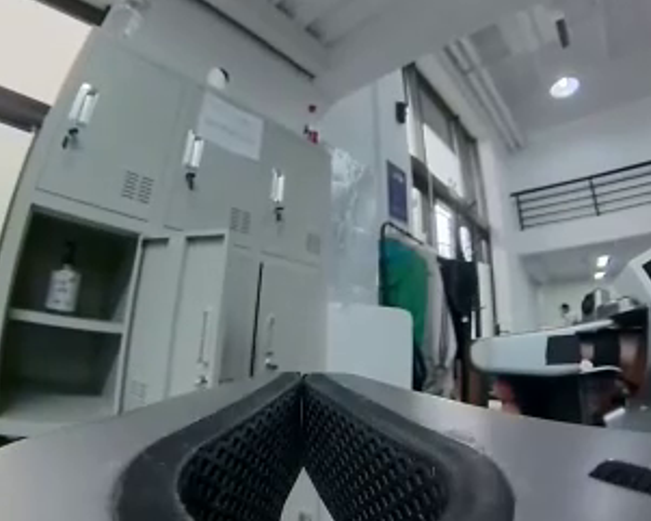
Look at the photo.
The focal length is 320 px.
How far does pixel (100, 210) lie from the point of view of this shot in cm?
~59.5 centimetres

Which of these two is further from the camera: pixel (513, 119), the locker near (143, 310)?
pixel (513, 119)

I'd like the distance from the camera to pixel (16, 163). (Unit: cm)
~91.7 centimetres

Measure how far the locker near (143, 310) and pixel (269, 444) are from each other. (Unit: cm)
~68.7 centimetres

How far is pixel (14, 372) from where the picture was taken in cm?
~69.4 centimetres

